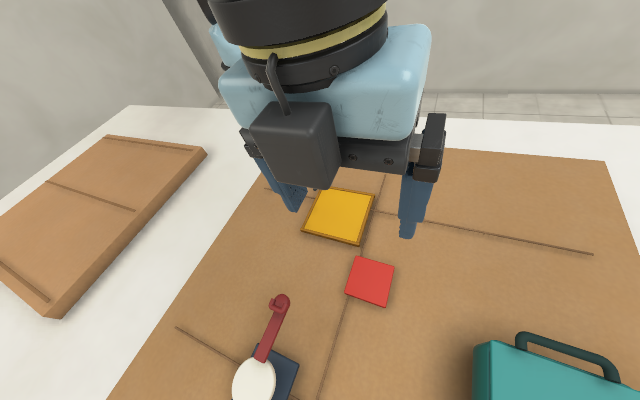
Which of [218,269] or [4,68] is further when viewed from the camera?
[4,68]

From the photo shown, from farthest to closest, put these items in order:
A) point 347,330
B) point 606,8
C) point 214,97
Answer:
point 214,97 → point 606,8 → point 347,330

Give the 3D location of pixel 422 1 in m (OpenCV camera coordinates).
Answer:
(0.623, -1.207, 1.376)

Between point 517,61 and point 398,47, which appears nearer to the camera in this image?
point 398,47

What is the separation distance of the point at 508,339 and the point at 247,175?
48.5 cm

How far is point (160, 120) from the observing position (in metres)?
0.754

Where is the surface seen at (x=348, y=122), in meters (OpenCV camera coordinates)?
(0.012, -0.034, 0.098)

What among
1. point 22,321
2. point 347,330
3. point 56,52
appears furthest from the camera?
point 56,52

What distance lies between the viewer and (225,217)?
435 millimetres

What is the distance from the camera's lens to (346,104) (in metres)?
0.091

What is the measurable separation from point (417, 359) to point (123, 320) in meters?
0.426

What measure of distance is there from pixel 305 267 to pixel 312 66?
0.976 feet

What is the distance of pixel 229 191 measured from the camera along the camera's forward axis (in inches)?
18.77

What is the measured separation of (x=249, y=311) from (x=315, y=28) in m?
0.337

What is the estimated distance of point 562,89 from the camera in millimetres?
1461

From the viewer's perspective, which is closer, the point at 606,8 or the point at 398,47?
the point at 398,47

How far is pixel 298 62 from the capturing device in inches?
3.11

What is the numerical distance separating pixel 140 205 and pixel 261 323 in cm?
36.8

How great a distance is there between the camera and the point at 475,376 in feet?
0.714

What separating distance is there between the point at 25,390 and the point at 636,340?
0.744 meters

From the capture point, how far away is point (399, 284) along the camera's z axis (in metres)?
0.296

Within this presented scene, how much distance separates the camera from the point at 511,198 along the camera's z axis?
33.4cm

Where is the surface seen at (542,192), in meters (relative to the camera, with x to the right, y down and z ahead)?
(0.324, -0.011, 0.330)
